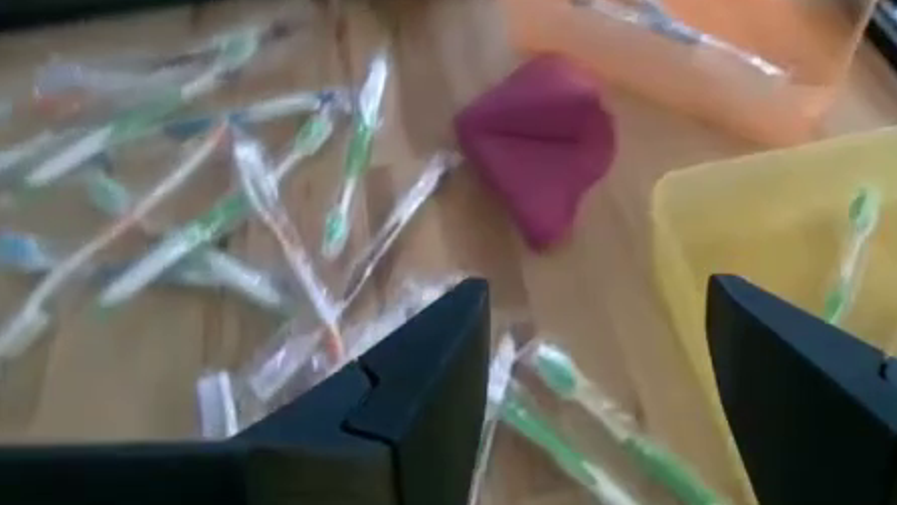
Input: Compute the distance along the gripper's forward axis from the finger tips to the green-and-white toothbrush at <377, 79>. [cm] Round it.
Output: Measured along the approach axis, the fingertips are short of the green-and-white toothbrush at <377, 79> by 39 centimetres.
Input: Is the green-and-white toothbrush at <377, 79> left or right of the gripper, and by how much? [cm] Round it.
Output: I need to move sideways to line up with the green-and-white toothbrush at <377, 79>, and the move is 14 centimetres to the left.
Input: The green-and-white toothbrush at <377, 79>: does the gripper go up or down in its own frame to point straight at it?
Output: To aim directly at the green-and-white toothbrush at <377, 79>, the end effector must shift, in its own frame, down.
